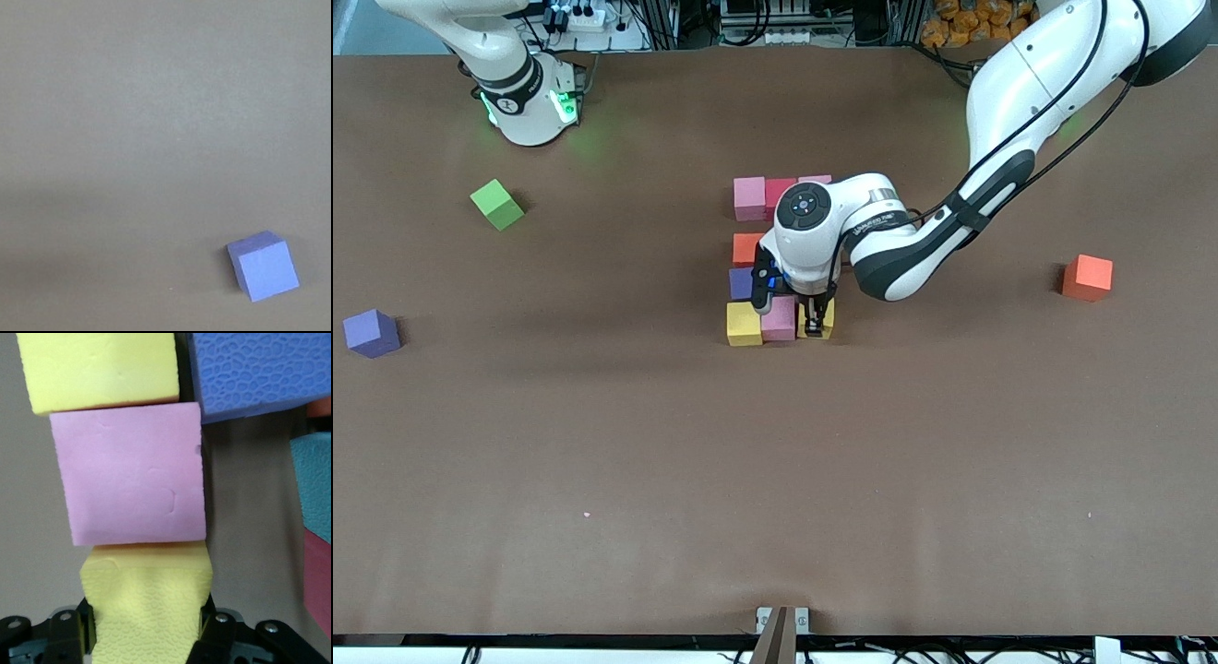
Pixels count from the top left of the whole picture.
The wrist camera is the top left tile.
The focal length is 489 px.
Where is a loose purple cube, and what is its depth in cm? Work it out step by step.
Pixel: (262, 266)
Edges: (253, 236), (273, 295)
Size in the image = √((273 - 253)² + (295 - 236)²) = 62 px
Actual size ≈ 7.4 cm
Distance = focal length × actual size / size in the image = 489 × 7.4 / 62 = 58.4 cm
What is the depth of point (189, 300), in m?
0.63
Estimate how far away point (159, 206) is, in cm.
61.2
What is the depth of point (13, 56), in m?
0.58
